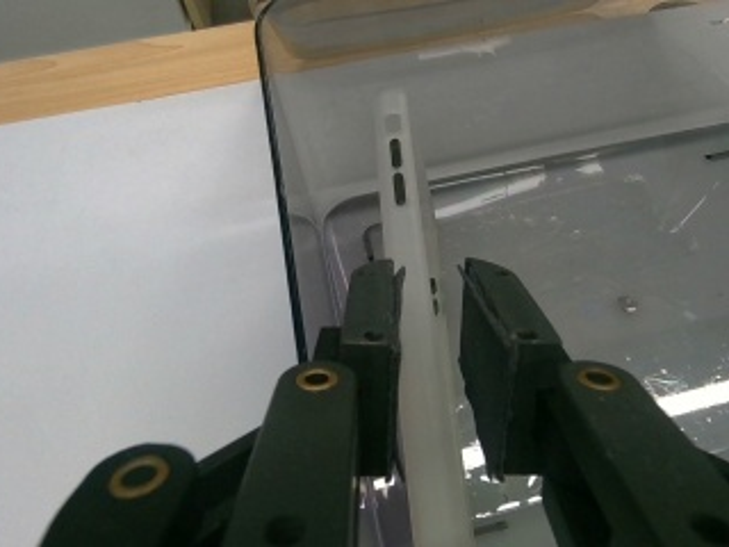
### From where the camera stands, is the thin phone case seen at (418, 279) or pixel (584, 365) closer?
Pretty sure it's pixel (584, 365).

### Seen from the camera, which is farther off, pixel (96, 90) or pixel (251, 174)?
The farther one is pixel (96, 90).

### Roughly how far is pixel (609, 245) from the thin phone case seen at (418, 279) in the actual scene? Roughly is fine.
They're about 0.14m apart.

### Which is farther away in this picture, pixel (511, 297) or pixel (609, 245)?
Pixel (609, 245) is deeper.

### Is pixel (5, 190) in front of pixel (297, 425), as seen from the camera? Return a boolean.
false

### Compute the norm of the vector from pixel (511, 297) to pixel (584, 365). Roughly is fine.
Roughly 0.02m.

